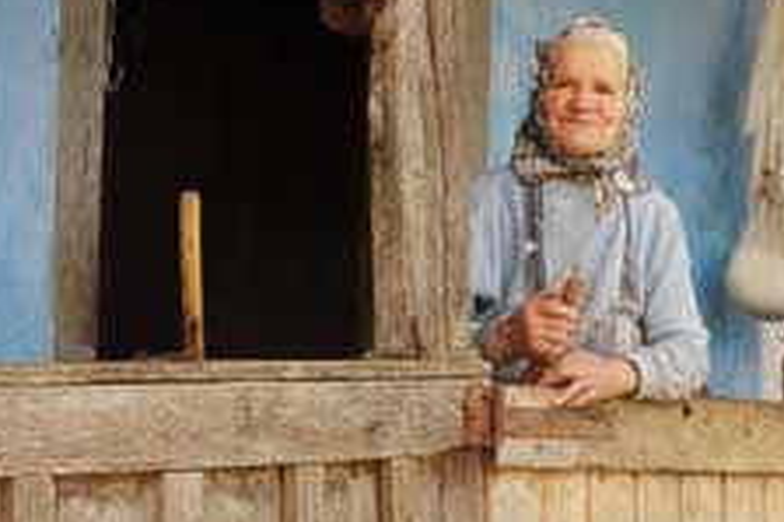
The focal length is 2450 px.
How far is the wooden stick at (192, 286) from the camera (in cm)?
392.0
